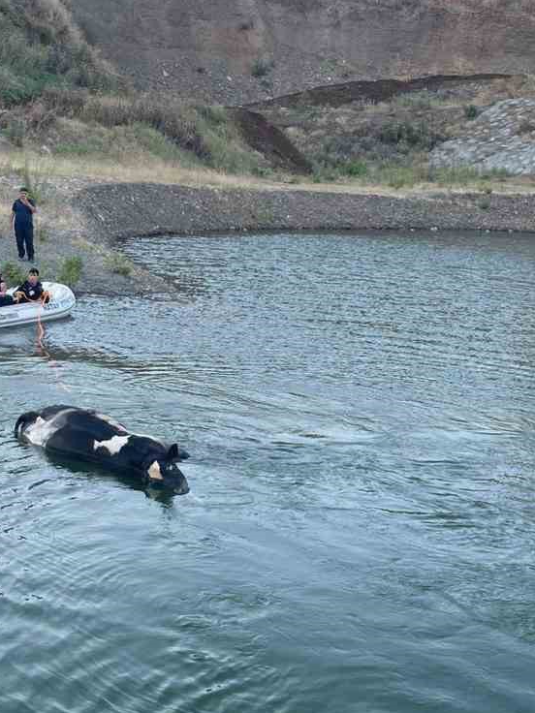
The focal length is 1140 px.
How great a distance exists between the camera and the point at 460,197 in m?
43.9

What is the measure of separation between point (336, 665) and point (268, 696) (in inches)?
26.7

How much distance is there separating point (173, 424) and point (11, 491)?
307cm

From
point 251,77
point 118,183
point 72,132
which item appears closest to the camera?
point 118,183

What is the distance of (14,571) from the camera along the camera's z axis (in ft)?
30.7

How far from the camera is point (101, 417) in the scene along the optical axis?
12552mm

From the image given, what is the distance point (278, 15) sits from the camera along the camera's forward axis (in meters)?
64.7

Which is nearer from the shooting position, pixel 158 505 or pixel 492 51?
pixel 158 505

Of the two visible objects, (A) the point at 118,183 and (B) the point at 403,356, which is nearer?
(B) the point at 403,356

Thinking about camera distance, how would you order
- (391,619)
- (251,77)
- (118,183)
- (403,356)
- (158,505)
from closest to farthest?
(391,619) < (158,505) < (403,356) < (118,183) < (251,77)

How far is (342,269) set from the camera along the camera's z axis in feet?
97.7

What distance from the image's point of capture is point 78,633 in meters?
8.34

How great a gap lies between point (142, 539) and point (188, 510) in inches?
35.8

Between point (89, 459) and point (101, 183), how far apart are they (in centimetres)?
2370

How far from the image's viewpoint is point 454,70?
63.8 meters

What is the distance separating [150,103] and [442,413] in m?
35.1

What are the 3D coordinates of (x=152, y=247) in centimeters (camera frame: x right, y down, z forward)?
(-318, -302, 3118)

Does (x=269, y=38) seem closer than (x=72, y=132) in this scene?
No

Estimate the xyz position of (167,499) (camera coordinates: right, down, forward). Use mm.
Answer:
(-1005, 1419, 11376)

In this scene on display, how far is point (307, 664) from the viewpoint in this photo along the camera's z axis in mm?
8102

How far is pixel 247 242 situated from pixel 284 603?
1017 inches

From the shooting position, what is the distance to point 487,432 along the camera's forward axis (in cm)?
1453

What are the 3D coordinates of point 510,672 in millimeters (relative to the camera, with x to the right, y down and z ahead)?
(1701, 2219, 8186)
